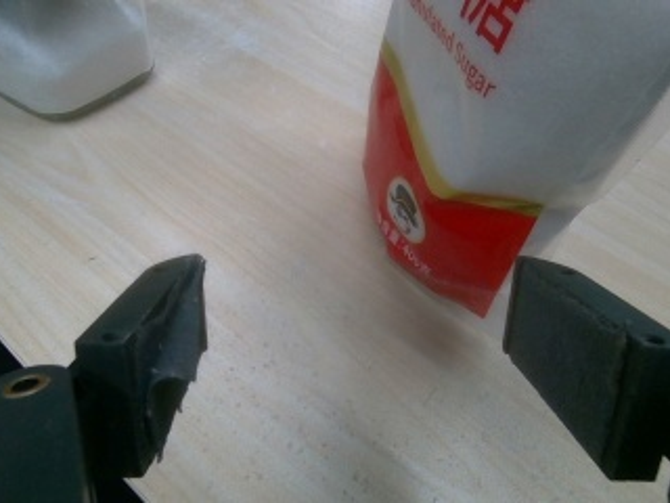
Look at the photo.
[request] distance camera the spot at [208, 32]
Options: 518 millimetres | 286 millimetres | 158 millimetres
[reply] 286 millimetres
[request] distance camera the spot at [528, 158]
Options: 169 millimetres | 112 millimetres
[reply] 112 millimetres
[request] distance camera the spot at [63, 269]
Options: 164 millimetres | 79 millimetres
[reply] 164 millimetres
